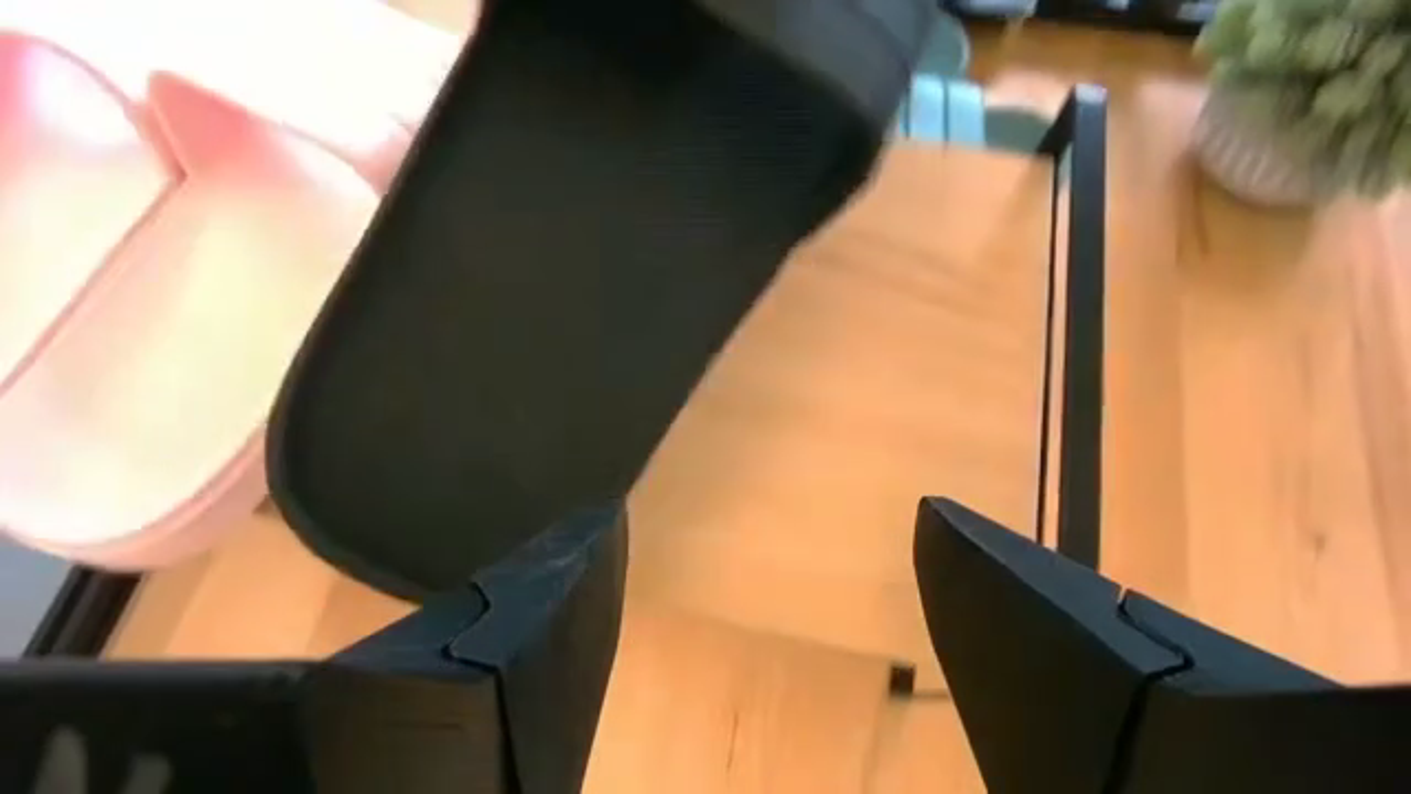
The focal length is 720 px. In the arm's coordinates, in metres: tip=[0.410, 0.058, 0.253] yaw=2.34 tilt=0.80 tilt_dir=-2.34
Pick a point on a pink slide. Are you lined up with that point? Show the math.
Pink slide: at (188, 206)
Going straight down, the gripper lands at: (759, 633)
Error right in the picture ≈ -0.195 m
Error up in the picture ≈ 0.137 m
Picture right, in the arm's axes = (cos(yaw), sin(yaw)) = (cos(2.34), sin(2.34)) = (-0.696, 0.718)
Picture up, in the arm's axes = (-sin(yaw), cos(yaw)) = (-0.718, -0.696)
Move = error right × picture right + error up × picture up = -0.195 × (-0.696, 0.718) + 0.137 × (-0.718, -0.696) = (0.037, -0.235) m
Goal = tip + move = (0.410, 0.058) + (0.037, -0.235) = (0.447, -0.177) m
Distance to move = √(0.037² + (-0.235)²) = 0.238 m
Lined up (within 0.02 m)? 0.238 ≥ 0.02, so no
